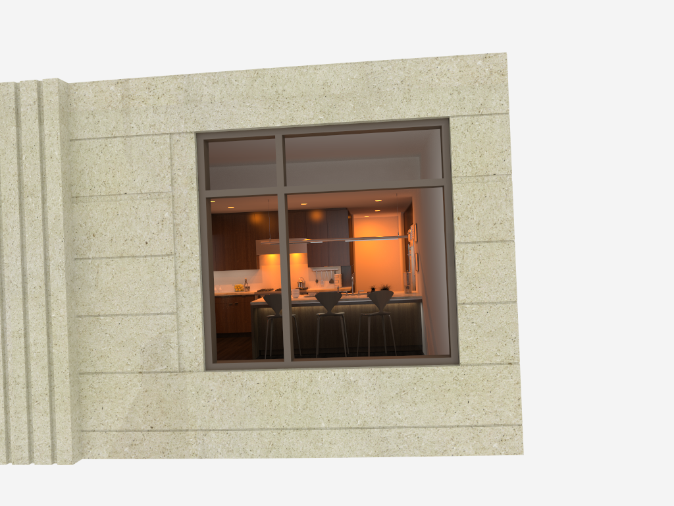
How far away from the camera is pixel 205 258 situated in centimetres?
541

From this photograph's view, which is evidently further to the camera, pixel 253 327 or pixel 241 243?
pixel 241 243

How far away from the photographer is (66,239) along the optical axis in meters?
5.35

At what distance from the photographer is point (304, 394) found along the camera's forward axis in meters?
5.24

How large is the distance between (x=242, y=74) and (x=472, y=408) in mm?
3619

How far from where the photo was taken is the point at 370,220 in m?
16.0

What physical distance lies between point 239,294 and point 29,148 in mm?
6873

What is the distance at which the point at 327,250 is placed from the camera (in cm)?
1219

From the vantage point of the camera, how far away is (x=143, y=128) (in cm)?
539

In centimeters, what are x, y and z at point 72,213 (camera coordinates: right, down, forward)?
(-248, -37, 546)

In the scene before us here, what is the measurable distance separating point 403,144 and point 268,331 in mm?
3901

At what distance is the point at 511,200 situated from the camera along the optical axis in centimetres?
510

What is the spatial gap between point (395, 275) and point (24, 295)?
1145 cm

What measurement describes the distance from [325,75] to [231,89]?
866 millimetres

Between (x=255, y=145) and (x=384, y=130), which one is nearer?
(x=384, y=130)

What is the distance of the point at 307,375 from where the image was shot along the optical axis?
5239mm

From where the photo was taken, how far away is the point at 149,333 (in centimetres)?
538

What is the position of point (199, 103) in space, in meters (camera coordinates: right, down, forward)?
(-1.26, -1.37, 5.33)

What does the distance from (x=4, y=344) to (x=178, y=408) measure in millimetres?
1743

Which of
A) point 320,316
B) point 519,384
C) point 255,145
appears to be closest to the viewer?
point 519,384

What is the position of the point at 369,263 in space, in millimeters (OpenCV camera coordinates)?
(892, 297, 15972)

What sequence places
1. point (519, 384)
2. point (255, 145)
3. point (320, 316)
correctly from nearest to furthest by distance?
point (519, 384), point (255, 145), point (320, 316)

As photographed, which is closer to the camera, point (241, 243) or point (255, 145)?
point (255, 145)
